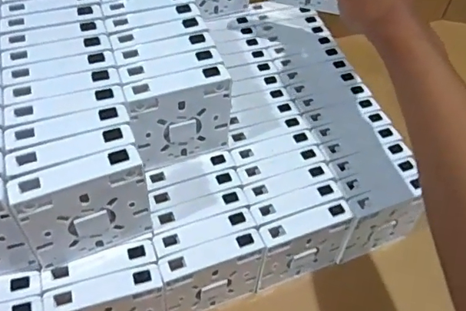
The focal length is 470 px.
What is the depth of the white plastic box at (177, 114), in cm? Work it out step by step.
Opposite edges: (130, 123), (231, 97)
Actual size ≈ 9.0 cm
Size in pixels = √((231 − 130)² + (123 − 97)²) = 104 px
Distance from the camera = focal length × actual size ÷ size in pixels = 470 × 9.0 ÷ 104 = 40.7 cm
